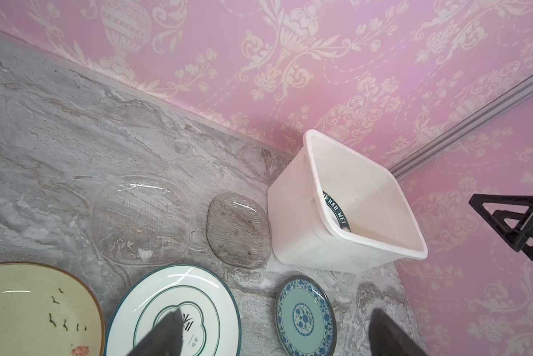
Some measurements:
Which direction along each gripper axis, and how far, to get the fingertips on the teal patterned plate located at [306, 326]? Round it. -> right by 2 inches / down by 14 inches / forward by 10 inches
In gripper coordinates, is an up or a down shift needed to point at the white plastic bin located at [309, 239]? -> down
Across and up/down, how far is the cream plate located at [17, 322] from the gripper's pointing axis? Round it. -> left by 11 inches / down by 6 inches
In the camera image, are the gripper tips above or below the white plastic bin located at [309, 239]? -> below
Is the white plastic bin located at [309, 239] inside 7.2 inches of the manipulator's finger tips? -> no
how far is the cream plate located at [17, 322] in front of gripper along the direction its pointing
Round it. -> 5 inches
